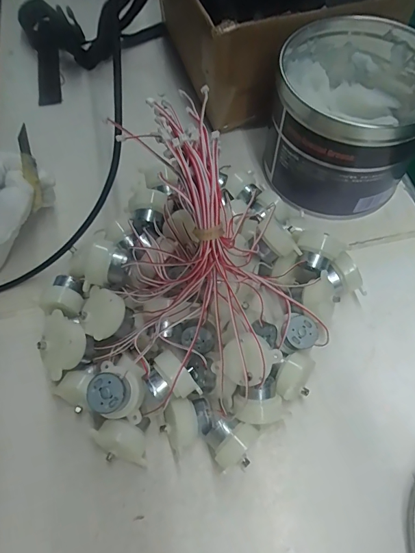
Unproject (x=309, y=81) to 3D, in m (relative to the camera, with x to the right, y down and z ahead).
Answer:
(0.093, -0.177, 0.363)

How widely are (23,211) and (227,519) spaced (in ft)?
0.85

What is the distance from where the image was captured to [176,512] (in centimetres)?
24.5

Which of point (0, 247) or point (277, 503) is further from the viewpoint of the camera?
point (0, 247)

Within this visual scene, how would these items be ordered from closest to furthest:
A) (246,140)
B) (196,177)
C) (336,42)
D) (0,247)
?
1. (196,177)
2. (0,247)
3. (336,42)
4. (246,140)

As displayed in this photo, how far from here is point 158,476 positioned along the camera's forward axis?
0.26 metres

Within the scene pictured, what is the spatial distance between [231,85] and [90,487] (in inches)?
13.35

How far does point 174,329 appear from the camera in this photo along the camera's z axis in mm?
269

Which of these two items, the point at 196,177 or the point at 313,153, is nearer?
the point at 196,177

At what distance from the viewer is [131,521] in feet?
0.80

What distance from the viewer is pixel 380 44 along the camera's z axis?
0.34 metres

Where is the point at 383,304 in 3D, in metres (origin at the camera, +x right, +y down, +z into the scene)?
(0.140, 0.023, 0.310)

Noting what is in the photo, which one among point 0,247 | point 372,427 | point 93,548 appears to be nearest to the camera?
point 93,548

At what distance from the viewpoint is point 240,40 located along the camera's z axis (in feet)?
1.06

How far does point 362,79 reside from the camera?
0.37 metres

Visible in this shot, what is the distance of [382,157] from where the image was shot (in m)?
0.30

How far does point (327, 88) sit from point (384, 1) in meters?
0.07

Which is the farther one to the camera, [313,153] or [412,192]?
[412,192]

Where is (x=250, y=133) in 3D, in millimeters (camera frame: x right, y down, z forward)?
(45, -146, 405)

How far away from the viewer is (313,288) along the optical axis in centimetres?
28.2

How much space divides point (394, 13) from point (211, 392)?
35.1cm

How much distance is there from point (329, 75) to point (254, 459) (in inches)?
13.57

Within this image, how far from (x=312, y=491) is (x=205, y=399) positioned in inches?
3.64
